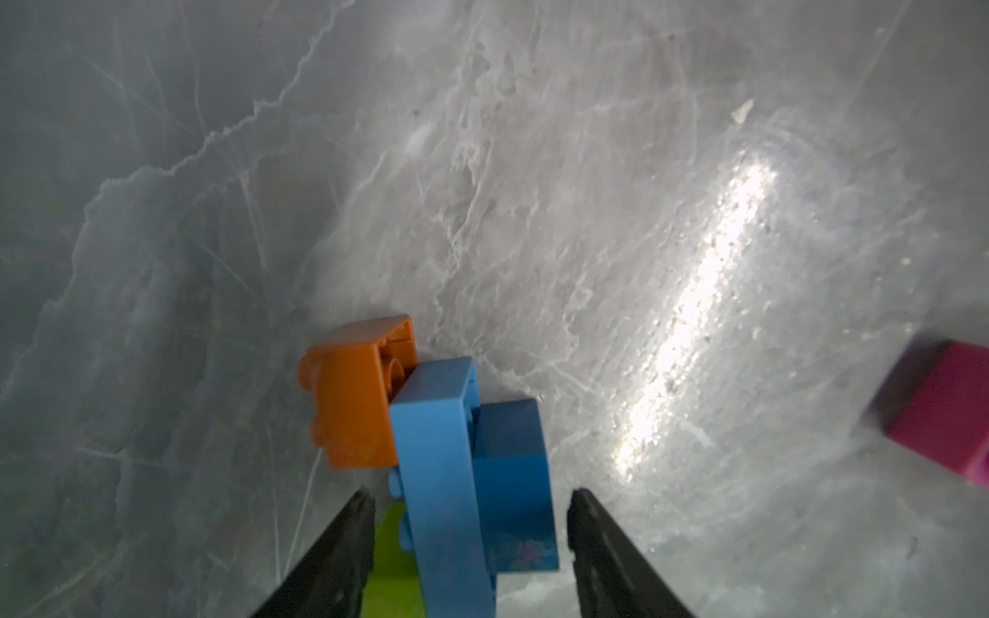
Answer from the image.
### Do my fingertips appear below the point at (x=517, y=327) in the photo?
Yes.

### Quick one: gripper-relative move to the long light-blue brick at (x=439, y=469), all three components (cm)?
Left by 1.0 cm / up by 1.6 cm / back by 0.2 cm.

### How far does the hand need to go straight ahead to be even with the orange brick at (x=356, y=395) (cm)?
Approx. 0.6 cm.

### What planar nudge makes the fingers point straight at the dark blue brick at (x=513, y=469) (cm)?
Right by 0.9 cm / up by 1.5 cm.

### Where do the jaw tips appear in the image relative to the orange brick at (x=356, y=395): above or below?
Below.

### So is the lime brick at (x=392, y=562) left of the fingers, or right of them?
Left.

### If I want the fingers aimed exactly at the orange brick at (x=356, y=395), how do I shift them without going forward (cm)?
Left by 3.0 cm / up by 3.2 cm.

